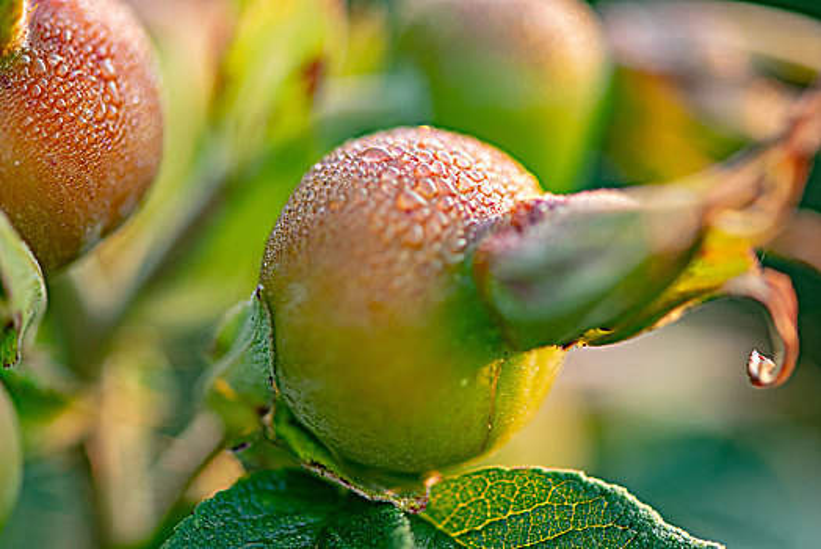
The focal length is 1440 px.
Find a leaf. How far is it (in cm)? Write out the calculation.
Position in the image: (243, 367)
Endpoints: (235, 435), (254, 294)
Apparent size = sqrt((254 - 235)^2 + (435 - 294)^2) = 142 px
Physical size ≈ 1.0 cm
Distance from the camera = focal length * physical size / apparent size = 1440 * 1.0 / 142 = 10.1 cm
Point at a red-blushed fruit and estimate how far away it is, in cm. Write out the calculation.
Position in the image: (398, 303)
Endpoints: (386, 134), (411, 472)
Apparent size = sqrt((411 - 386)^2 + (472 - 134)^2) = 339 px
Physical size ≈ 2.3 cm
Distance from the camera = focal length * physical size / apparent size = 1440 * 2.3 / 339 = 9.8 cm
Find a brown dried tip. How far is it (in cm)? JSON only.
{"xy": [779, 323], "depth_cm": 9.5}
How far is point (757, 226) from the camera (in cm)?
9.0
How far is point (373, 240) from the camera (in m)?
0.095
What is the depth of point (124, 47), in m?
0.103
